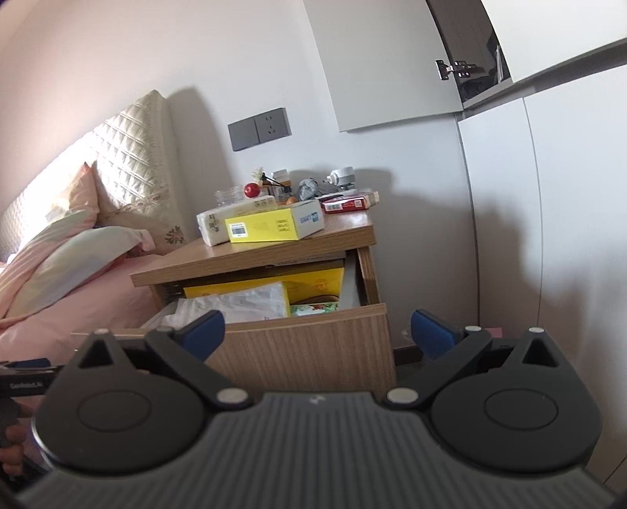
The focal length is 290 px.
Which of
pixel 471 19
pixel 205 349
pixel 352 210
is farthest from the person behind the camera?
pixel 471 19

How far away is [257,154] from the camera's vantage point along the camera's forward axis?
80.7 centimetres

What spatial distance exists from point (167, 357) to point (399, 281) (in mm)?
837

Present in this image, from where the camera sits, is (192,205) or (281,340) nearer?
(281,340)

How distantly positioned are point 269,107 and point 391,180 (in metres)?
0.40

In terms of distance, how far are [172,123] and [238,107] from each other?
239mm

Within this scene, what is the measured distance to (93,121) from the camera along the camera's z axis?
2.763 ft

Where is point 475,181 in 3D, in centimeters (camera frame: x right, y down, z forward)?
(41.9, -16.5, 68.3)

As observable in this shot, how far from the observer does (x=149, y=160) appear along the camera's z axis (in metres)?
0.73

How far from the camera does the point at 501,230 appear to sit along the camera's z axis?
583 millimetres

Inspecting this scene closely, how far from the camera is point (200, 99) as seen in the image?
783 millimetres

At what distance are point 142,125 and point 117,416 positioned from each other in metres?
0.92

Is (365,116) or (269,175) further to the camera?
(269,175)

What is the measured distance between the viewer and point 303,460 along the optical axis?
3.9 cm

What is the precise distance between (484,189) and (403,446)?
29.16 inches

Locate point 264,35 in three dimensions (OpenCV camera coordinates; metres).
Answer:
(-0.162, -0.631, 0.706)

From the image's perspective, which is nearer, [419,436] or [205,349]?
[419,436]

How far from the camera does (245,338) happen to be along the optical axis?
0.22m

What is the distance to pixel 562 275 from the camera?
0.35 meters

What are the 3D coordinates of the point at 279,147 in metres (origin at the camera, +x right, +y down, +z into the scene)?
(-0.108, -0.274, 0.795)

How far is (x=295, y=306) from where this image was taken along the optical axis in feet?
1.39

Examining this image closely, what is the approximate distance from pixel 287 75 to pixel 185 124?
14.14 inches

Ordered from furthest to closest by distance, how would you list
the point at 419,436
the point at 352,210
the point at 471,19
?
the point at 471,19, the point at 352,210, the point at 419,436
